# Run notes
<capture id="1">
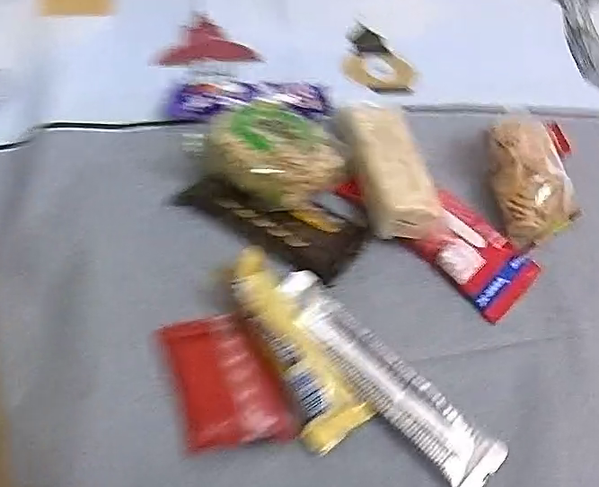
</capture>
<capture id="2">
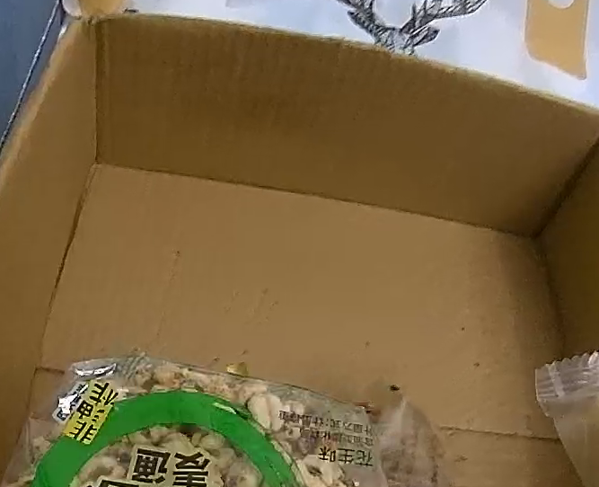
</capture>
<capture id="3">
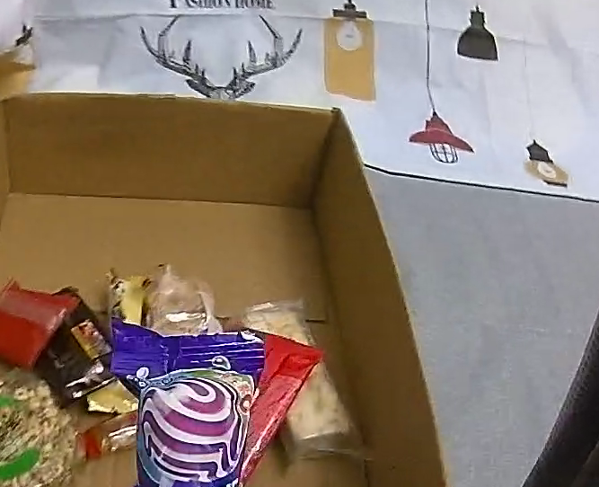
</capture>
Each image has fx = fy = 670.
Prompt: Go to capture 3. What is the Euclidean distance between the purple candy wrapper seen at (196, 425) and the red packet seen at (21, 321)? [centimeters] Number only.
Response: 32.3

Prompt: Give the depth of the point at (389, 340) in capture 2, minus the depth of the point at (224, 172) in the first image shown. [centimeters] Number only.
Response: -8.8

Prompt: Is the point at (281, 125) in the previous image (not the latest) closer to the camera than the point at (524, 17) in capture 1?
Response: yep

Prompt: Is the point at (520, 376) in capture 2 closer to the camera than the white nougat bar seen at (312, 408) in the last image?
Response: yep

